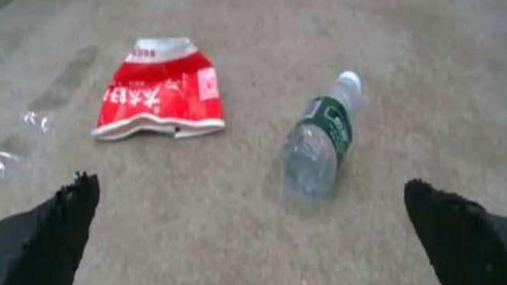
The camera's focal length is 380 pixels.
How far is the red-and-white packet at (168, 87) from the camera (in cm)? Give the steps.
True size ≈ 14.7 cm
Endpoints: (106, 90), (218, 86)
Size in pixels = √((218 - 106)² + (90 - 86)²) = 112 px
Distance from the camera = focal length · true size / size in pixels = 380 · 14.7 / 112 = 49.9 cm
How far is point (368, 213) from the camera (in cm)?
39.3
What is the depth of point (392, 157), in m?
0.441
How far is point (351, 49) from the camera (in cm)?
59.4
